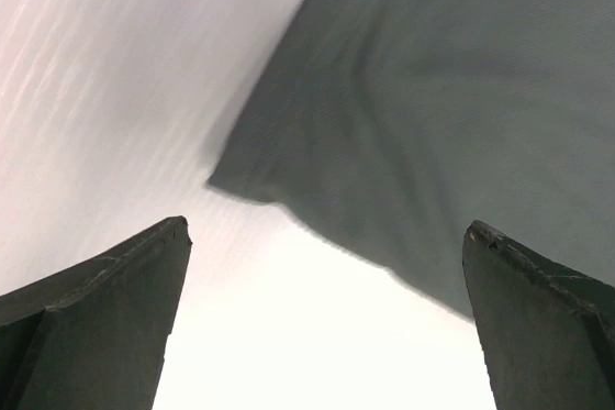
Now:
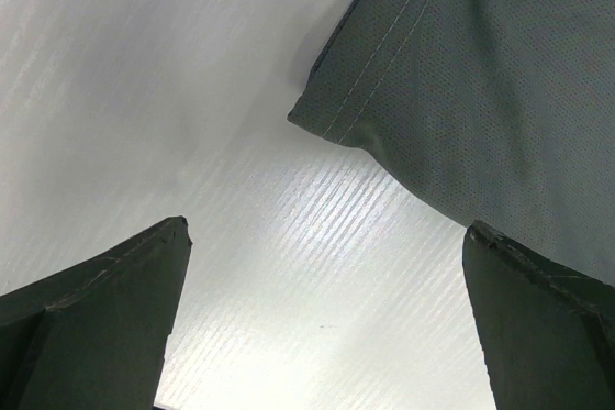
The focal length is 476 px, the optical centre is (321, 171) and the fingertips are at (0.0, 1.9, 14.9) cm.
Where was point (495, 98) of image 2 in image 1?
[385, 154]
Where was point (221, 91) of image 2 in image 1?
[152, 164]
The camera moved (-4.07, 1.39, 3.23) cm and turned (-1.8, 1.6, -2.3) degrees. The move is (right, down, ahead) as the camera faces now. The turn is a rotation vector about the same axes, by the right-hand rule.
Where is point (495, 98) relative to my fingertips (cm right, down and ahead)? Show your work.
Match in image 1: (385, 154)
Lens distortion: small
Without the rotation = (385, 154) rotated by (1.8, -1.6, 2.3) degrees = (373, 141)
Parallax in x = 373 - 495 = -122 px
Pixels from centre = 373 - 321 = 52 px
Depth = (focal length * move right - pixels from centre * move ahead) / parallax = (476 * (-4.07) - 52 * 3.23) / (-122) = (-1937.32 - 167.96) / (-122) = -2105.28 / (-122) = 17.3 cm
Right of the camera = (x - centre x) * depth / focal length = (495 - 321) * 17.3 / 476 = 6.3 cm
Down from the camera = (y - centre y) * depth / focal length = (98 - 171) * 17.3 / 476 = -2.7 cm
Offset = (right, down, depth) - fingertips = (6.3, -2.7, 17.3) - (0.0, 1.9, 14.9) = (6.3, -4.6, 2.4) cm
Between the fingers? no
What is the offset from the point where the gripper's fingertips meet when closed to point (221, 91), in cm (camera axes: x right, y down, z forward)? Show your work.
Match in image 1: (152, 164)
Lens distortion: small
Without the rotation = (152, 164) rotated by (1.8, -1.6, 2.3) degrees = (137, 142)
Parallax in x = 137 - 221 = -84 px
Pixels from centre = 137 - 321 = -184 px
Depth = (focal length * move right - pixels from centre * move ahead) / parallax = (476 * (-4.07) - (-184) * 3.23) / (-84) = (-1937.32 - (-594.32)) / (-84) = -1343 / (-84) = 16.0 cm
Right of the camera = (x - centre x) * depth / focal length = (221 - 321) * 16.0 / 476 = -3.4 cm
Down from the camera = (y - centre y) * depth / focal length = (91 - 171) * 16.0 / 476 = -2.7 cm
Offset = (right, down, depth) - fingertips = (-3.4, -2.7, 16.0) - (0.0, 1.9, 14.9) = (-3.4, -4.6, 1.1) cm
Between the fingers? no
